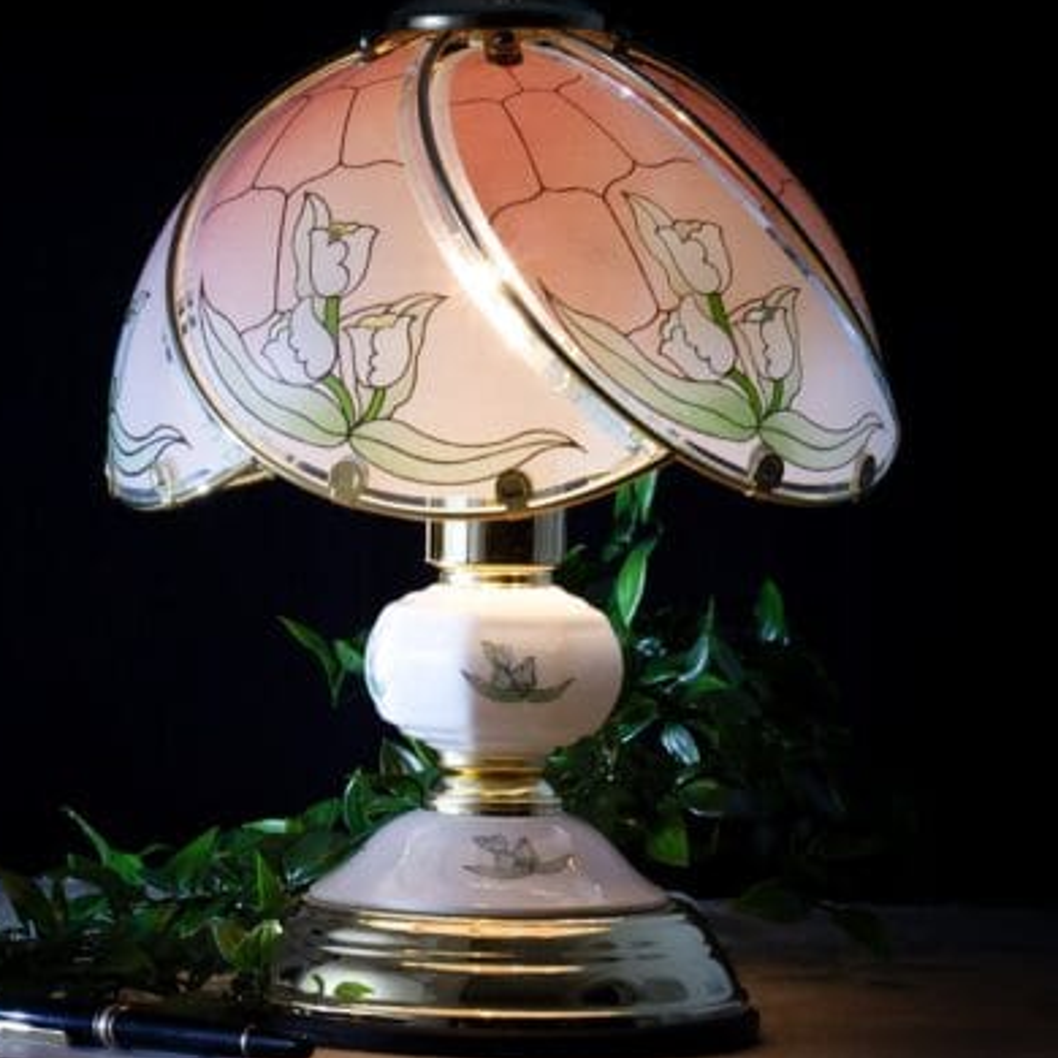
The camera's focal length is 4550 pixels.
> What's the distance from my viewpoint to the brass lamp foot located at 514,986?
around 1.70 m
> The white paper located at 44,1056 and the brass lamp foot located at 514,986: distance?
around 0.18 m
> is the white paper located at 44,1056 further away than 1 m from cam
yep
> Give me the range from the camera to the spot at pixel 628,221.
around 1.71 m
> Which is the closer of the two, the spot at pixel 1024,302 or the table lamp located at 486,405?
the table lamp located at 486,405
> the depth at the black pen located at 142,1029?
around 1.68 m
